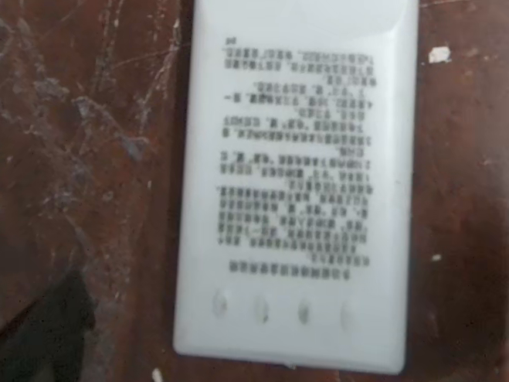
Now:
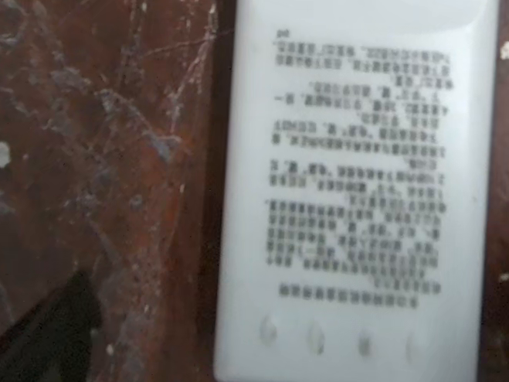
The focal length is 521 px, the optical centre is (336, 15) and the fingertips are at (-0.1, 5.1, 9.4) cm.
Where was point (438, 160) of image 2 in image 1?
[365, 147]
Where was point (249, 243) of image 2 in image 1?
[202, 225]
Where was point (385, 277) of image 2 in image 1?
[320, 252]
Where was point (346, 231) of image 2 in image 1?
[286, 212]
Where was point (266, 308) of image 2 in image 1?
[218, 283]
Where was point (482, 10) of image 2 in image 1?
[402, 18]
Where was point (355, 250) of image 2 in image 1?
[295, 229]
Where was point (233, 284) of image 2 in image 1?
[189, 263]
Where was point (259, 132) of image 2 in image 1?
[211, 127]
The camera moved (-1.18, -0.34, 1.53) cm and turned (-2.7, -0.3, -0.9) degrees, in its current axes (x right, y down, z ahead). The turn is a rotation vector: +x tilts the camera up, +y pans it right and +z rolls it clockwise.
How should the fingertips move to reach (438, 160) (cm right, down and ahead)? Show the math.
Same point in image 1: (365, 147)
Lens distortion: small
Without the rotation = (365, 147) rotated by (2.7, 0.3, 0.9) degrees = (366, 122)
Disparity in x = 366 - 438 = -72 px
Pixels from centre = 366 - 336 = 30 px
Depth = (focal length * move right - pixels from centre * move ahead) / disparity = (521 * (-1.18) - 30 * 1.53) / (-72) = (-614.78 - 45.9) / (-72) = -660.68 / (-72) = 9.2 cm
Right of the camera ~ 1.8 cm
Down from the camera ~ 2.4 cm
Offset = (right, down, depth) - fingertips = (1.8, 2.4, 9.2) - (-0.1, 5.1, 9.4) = (1.9, -2.7, -0.2) cm
Would the fingertips close on that exact spot? no
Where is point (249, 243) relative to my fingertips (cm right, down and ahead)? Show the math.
Same point in image 1: (202, 225)
Lens distortion: small
Without the rotation = (202, 225) rotated by (2.7, 0.3, 0.9) degrees = (204, 195)
Disparity in y = 195 - 243 = -48 px
Pixels from centre = 195 - 15 = 180 px
Depth = (focal length * move down - pixels from centre * move ahead) / disparity = (521 * (-0.34) - 180 * 1.53) / (-48) = (-177.14 - 275.4) / (-48) = -452.54 / (-48) = 9.4 cm
Right of the camera ~ -1.6 cm
Down from the camera ~ 3.8 cm
Offset = (right, down, depth) - fingertips = (-1.6, 3.8, 9.4) - (-0.1, 5.1, 9.4) = (-1.5, -1.3, 0.0) cm
Would the fingertips close on that exact spot? maybe
